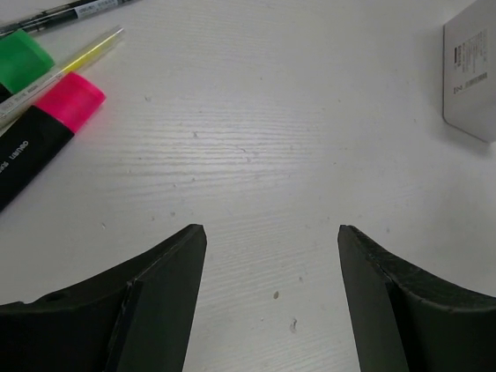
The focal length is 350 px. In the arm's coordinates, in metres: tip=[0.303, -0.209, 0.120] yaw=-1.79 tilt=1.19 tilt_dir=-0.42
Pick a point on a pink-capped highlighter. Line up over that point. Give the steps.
Pink-capped highlighter: pixel (48, 125)
Going straight down, the gripper lands at: (206, 252)
Gap right in the image ≈ -0.102 m
Gap up in the image ≈ 0.067 m
Image right, in the arm's axes = (cos(yaw), sin(yaw)) = (cos(-1.79), sin(-1.79)) = (-0.217, -0.976)
Image up, in the arm's axes = (-sin(yaw), cos(yaw)) = (0.976, -0.217)
Move = gap right · image right + gap up · image up = -0.102 · (-0.217, -0.976) + 0.067 · (0.976, -0.217) = (0.088, 0.085) m
Target = tip + move = (0.303, -0.209) + (0.088, 0.085) = (0.391, -0.124) m
Length of the move = √(0.088² + 0.085²) = 0.122 m
Lined up before moving (within 0.02 m)? 0.122 ≥ 0.02, so no
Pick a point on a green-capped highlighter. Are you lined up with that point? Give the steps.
Green-capped highlighter: pixel (24, 62)
Going straight down, the gripper lands at: (206, 252)
Gap right in the image ≈ -0.119 m
Gap up in the image ≈ 0.105 m
Image right, in the arm's axes = (cos(yaw), sin(yaw)) = (cos(-1.79), sin(-1.79)) = (-0.217, -0.976)
Image up, in the arm's axes = (-sin(yaw), cos(yaw)) = (0.976, -0.217)
Move = gap right · image right + gap up · image up = -0.119 · (-0.217, -0.976) + 0.105 · (0.976, -0.217) = (0.128, 0.093) m
Target = tip + move = (0.303, -0.209) + (0.128, 0.093) = (0.431, -0.116) m
Length of the move = √(0.128² + 0.093²) = 0.158 m
Lined up (within 0.02 m)? 0.158 ≥ 0.02, so no
